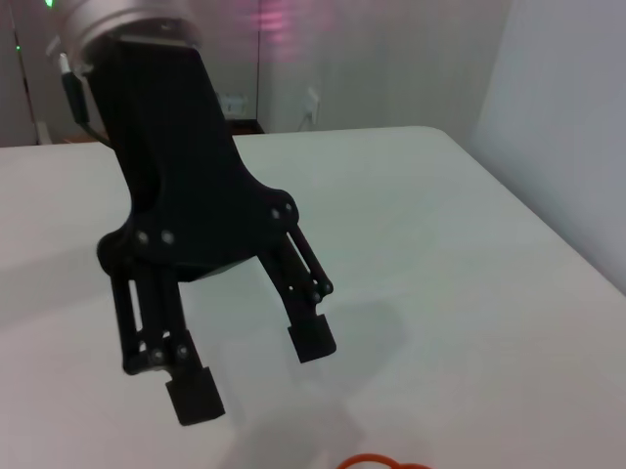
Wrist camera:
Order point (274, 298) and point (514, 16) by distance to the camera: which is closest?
Point (274, 298) is closer.

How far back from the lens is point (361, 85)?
It's roughly 1035mm from the lens.

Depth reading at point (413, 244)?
It's about 547mm away.

